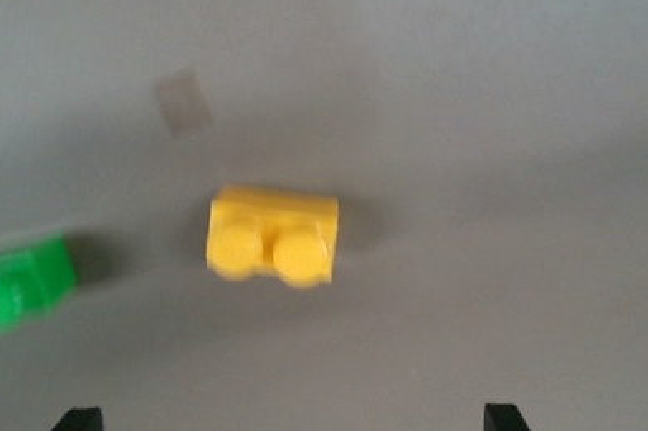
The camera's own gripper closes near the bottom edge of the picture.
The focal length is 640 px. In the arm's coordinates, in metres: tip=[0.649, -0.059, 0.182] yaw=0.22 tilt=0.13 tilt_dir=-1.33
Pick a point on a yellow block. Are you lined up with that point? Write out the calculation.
Yellow block: at (271, 233)
Spot straight below the gripper: (314, 241)
Gap right in the image ≈ -0.021 m
Gap up in the image ≈ 0.001 m
Image right, in the arm's axes = (cos(yaw), sin(yaw)) = (cos(0.22), sin(0.22)) = (0.976, 0.218)
Image up, in the arm's axes = (-sin(yaw), cos(yaw)) = (-0.218, 0.976)
Move = gap right × image right + gap up × image up = -0.021 × (0.976, 0.218) + 0.001 × (-0.218, 0.976) = (-0.021, -0.004) m
New position = tip + move = (0.649, -0.059) + (-0.021, -0.004) = (0.628, -0.063) m
Length of the move = √((-0.021)² + (-0.004)²) = 0.021 m
Lined up (within 0.02 m)? 0.021 ≥ 0.02, so no
